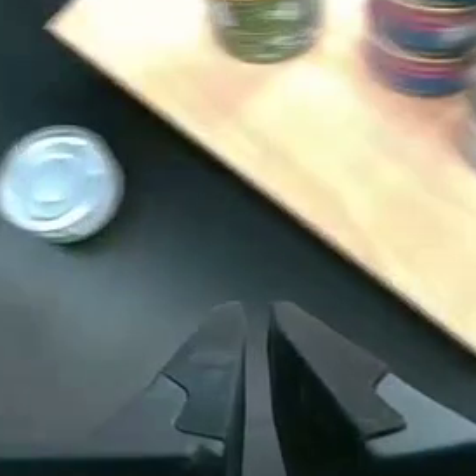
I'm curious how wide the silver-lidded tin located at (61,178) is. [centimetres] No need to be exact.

Maybe 9 centimetres.

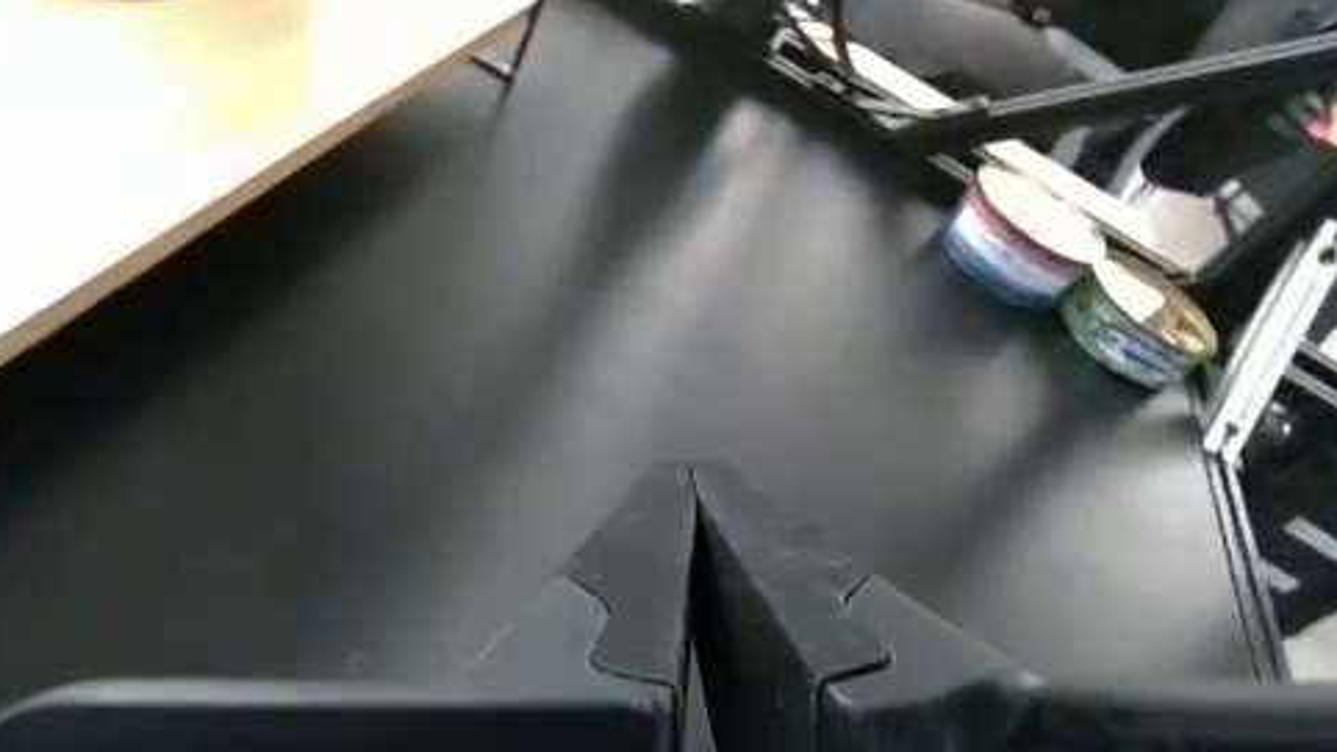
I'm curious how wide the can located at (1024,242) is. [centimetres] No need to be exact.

Maybe 8 centimetres.

